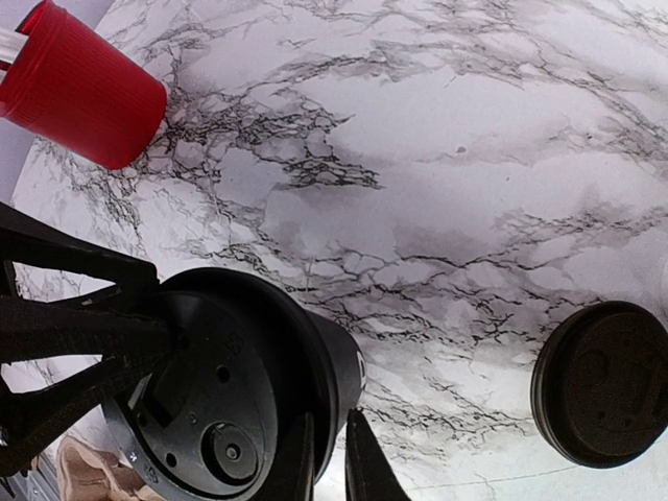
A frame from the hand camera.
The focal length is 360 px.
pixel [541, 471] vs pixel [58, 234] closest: pixel [58, 234]
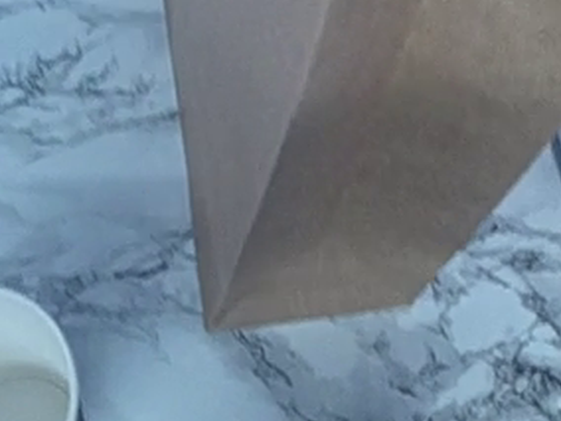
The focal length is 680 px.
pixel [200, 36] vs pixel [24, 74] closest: pixel [200, 36]
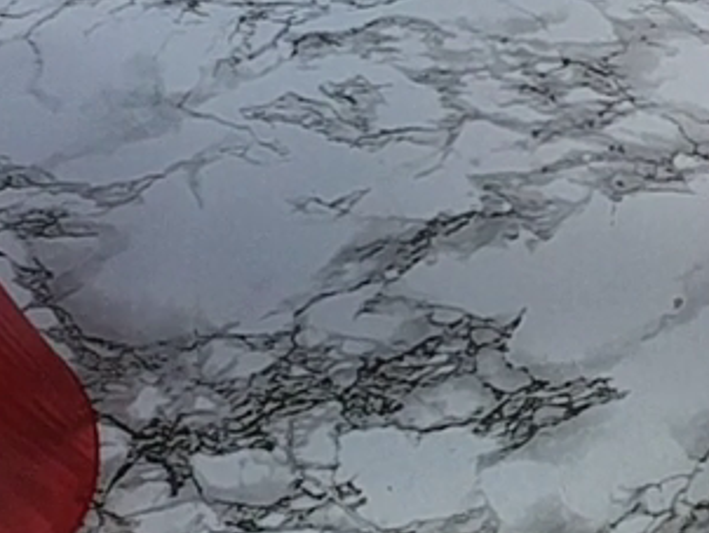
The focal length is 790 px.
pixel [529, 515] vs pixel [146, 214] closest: pixel [529, 515]
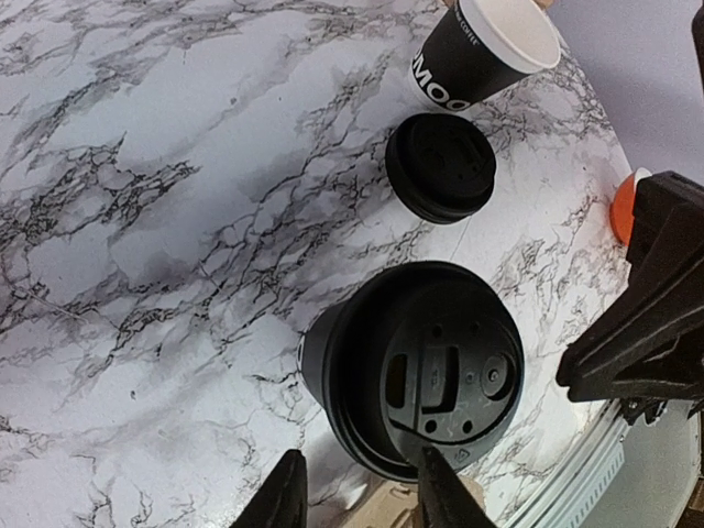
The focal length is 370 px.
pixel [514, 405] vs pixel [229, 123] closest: pixel [514, 405]
